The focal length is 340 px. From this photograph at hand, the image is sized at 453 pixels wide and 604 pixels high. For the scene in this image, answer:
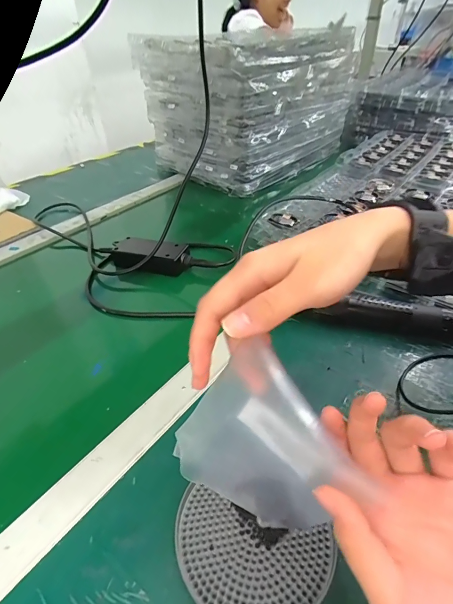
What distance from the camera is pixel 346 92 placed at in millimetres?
871

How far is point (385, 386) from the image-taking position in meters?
0.36

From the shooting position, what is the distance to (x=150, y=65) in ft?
2.33

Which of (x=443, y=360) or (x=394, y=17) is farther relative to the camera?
(x=394, y=17)

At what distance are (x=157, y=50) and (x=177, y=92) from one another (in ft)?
0.28

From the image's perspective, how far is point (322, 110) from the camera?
32.28 inches

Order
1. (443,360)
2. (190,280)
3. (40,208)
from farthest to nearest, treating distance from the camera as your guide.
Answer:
(40,208)
(190,280)
(443,360)

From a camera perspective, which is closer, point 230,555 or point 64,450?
point 230,555

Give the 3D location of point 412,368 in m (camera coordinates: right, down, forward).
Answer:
(0.203, 0.072, 0.376)

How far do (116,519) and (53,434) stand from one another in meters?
0.60

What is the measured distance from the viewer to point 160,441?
321 mm

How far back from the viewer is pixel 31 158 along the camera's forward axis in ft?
4.49

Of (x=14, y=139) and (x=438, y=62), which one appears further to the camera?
(x=438, y=62)

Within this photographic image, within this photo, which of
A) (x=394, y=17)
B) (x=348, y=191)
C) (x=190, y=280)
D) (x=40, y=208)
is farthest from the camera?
(x=394, y=17)

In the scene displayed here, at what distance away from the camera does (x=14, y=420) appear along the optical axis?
733 mm

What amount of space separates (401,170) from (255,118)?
31.9 cm

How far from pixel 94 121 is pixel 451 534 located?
176.0cm

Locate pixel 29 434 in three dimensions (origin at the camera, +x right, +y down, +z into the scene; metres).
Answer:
(-0.428, 0.288, 0.749)

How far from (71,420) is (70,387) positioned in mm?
76

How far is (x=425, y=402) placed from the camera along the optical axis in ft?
1.13

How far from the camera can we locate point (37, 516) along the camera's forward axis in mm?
277

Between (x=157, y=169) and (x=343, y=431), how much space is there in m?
0.84

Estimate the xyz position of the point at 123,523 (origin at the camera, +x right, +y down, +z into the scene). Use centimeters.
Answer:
(-8.1, 17.3, 27.0)
